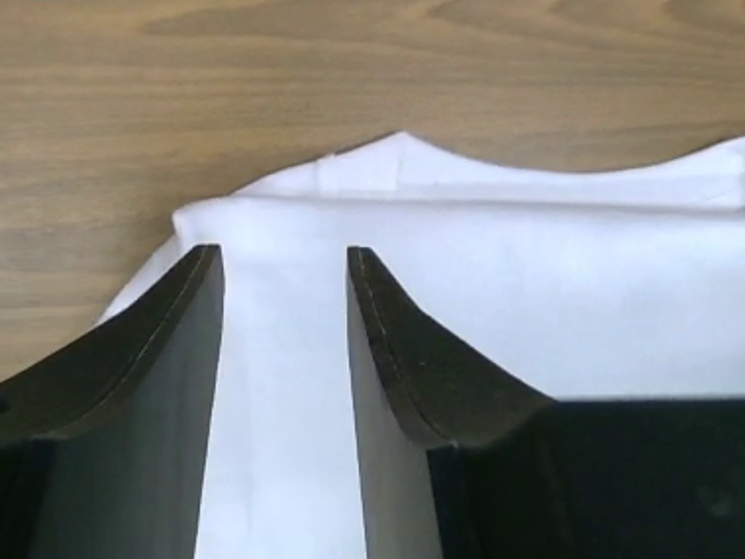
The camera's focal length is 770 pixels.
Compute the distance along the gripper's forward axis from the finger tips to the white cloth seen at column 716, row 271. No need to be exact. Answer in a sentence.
The forward offset of the white cloth seen at column 716, row 271 from the gripper's fingertips along the approach axis is 6 cm.

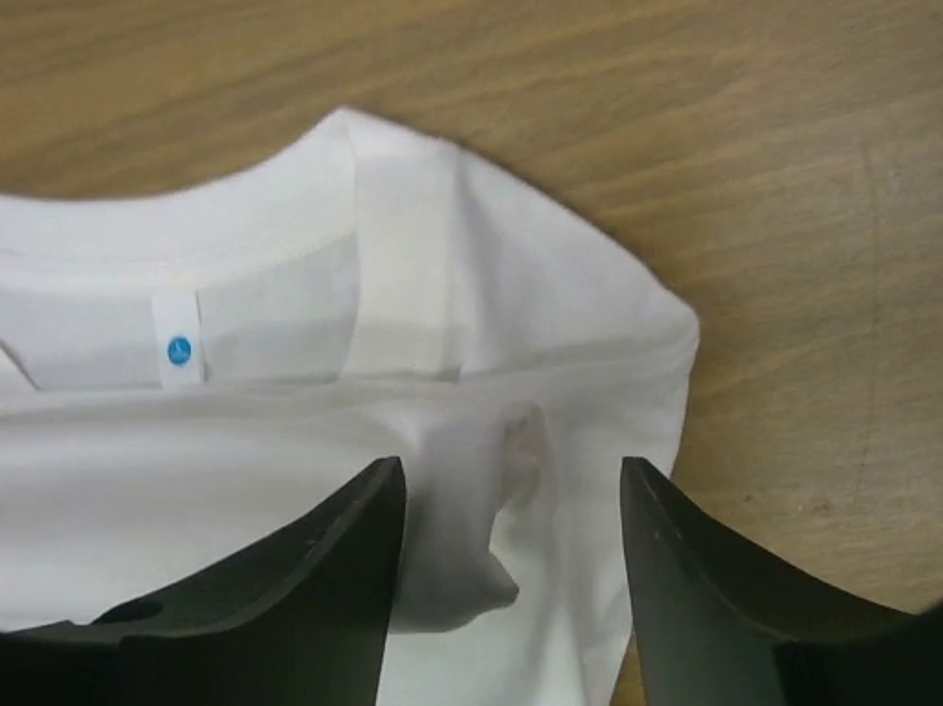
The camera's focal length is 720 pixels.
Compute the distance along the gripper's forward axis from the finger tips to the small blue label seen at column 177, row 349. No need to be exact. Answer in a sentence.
The forward offset of the small blue label seen at column 177, row 349 from the gripper's fingertips along the approach axis is 7 cm.

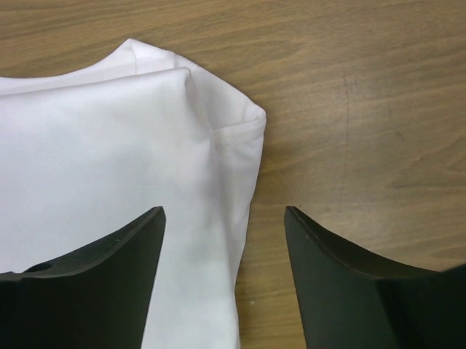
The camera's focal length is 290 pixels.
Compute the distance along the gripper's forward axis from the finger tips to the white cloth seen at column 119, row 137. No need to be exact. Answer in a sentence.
The forward offset of the white cloth seen at column 119, row 137 from the gripper's fingertips along the approach axis is 6 cm.

